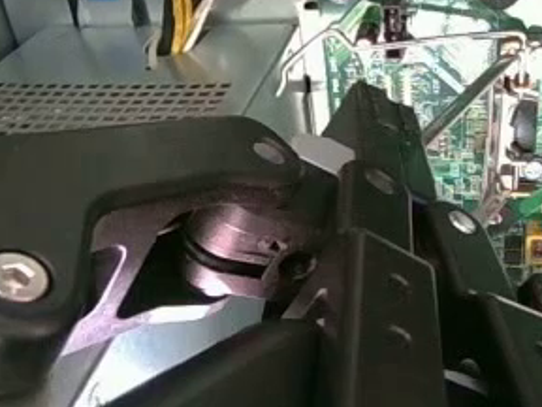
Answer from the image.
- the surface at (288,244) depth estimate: 11 cm
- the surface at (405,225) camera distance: 12 cm
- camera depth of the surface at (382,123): 15 cm
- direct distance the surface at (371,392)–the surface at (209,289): 5 cm
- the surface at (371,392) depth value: 8 cm
